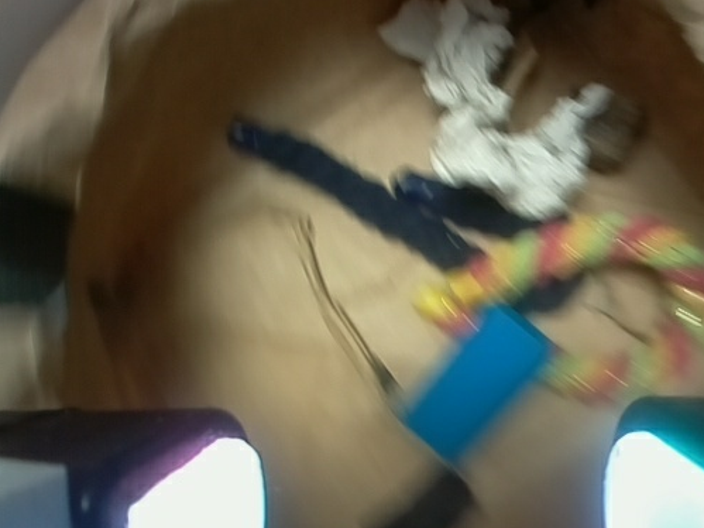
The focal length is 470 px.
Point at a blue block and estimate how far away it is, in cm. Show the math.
Position in the image: (478, 384)
Edge pixels: (449, 361), (506, 406)
Span in pixels = √((506 − 449)² + (406 − 361)²) = 73 px
True span ≈ 2.8 cm
Depth = focal length × true span ÷ span in pixels = 470 × 2.8 ÷ 73 = 18.0 cm
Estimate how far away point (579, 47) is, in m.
0.190
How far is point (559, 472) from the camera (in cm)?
18.8
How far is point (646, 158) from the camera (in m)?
0.192
